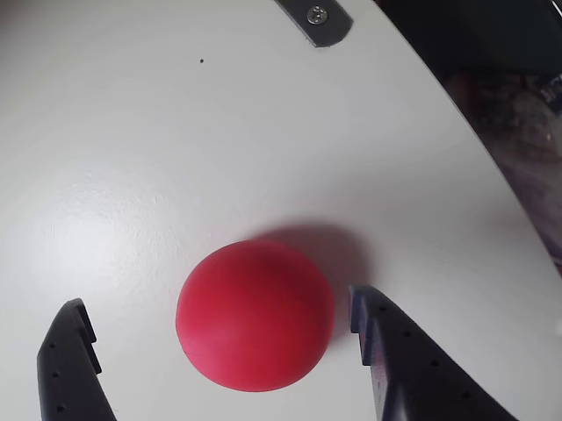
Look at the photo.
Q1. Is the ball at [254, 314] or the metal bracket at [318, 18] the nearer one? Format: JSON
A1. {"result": "ball"}

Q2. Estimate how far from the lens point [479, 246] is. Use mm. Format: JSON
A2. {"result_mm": 206}

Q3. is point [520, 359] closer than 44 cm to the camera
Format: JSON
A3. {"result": true}

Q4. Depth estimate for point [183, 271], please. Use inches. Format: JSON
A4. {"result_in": 8}

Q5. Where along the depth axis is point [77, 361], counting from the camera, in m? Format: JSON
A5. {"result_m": 0.09}

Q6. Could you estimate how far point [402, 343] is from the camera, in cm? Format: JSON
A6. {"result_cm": 10}

